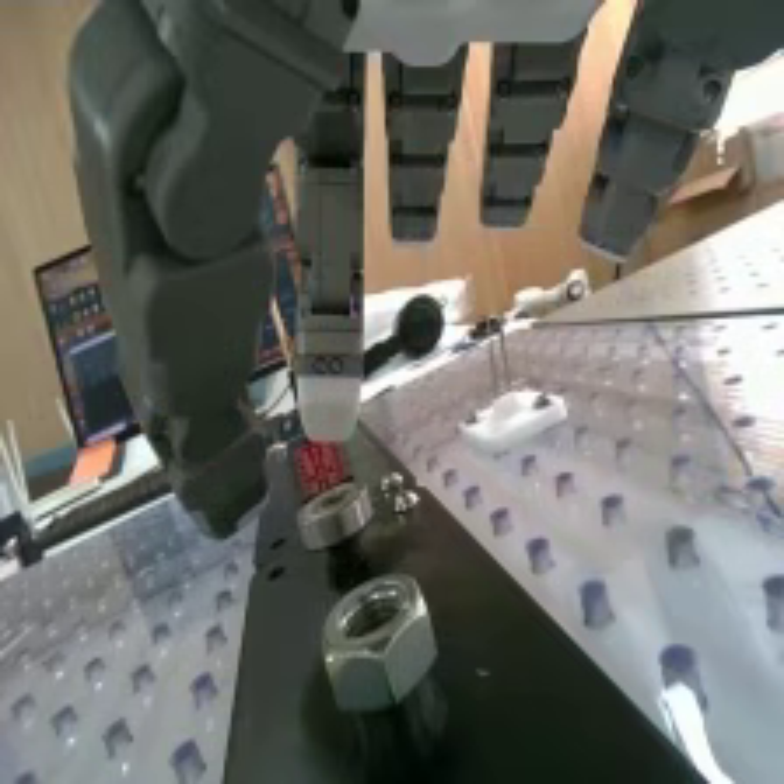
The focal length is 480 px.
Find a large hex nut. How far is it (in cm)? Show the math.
Pixel: (379, 642)
Edges: (327, 657), (432, 631)
Span in pixels = sqrt((432 - 327)**2 + (657 - 631)**2) = 108 px
Actual span ~ 1.8 cm
Distance = focal length * actual span / span in pixels = 480 * 1.8 / 108 = 8.0 cm
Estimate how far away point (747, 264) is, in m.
0.325
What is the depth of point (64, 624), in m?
0.232
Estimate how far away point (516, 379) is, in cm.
29.9
